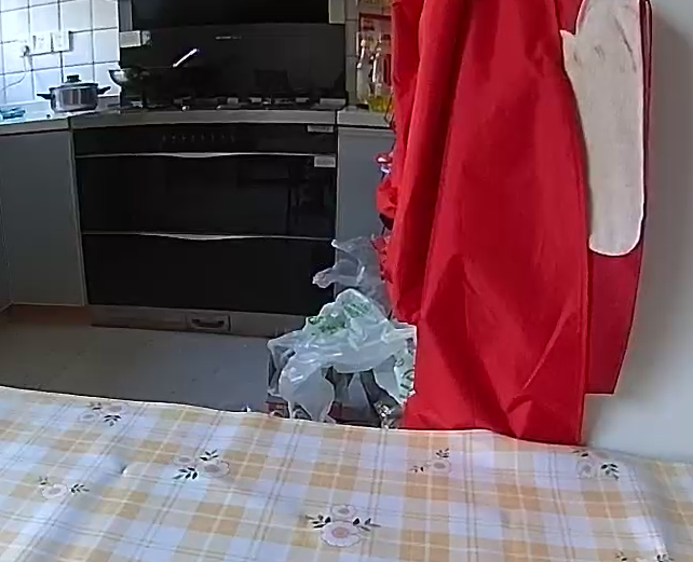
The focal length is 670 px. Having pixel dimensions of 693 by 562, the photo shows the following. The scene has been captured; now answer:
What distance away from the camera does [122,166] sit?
7.025ft

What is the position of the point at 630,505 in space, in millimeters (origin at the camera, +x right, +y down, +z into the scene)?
(333, 236, 679)

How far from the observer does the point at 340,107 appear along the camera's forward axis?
84.76 inches

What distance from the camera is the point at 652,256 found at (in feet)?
2.349

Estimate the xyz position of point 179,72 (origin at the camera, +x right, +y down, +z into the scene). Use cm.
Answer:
(-56.9, -77.0, 228.1)

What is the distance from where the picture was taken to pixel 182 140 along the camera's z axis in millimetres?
2106

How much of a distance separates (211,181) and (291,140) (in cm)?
30.2

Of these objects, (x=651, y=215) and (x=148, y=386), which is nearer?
(x=651, y=215)

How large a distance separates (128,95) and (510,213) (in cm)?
198.6

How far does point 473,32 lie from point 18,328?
2075mm

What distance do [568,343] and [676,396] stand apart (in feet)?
0.610

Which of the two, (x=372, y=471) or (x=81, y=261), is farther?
(x=81, y=261)

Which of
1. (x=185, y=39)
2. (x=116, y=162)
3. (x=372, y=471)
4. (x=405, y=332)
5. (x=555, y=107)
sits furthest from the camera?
(x=185, y=39)

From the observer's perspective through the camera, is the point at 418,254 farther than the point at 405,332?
No

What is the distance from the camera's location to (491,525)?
636 mm

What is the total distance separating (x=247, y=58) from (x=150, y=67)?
390 mm

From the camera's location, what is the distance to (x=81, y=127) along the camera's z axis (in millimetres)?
2099

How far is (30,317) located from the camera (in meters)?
2.318

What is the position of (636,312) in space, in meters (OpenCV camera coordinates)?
(0.345, 0.024, 0.737)

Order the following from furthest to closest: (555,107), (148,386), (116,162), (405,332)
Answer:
(116,162)
(148,386)
(405,332)
(555,107)

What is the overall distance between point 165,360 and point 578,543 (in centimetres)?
166.8

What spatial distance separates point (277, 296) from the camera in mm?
2266

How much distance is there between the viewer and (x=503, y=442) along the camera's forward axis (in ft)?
2.562
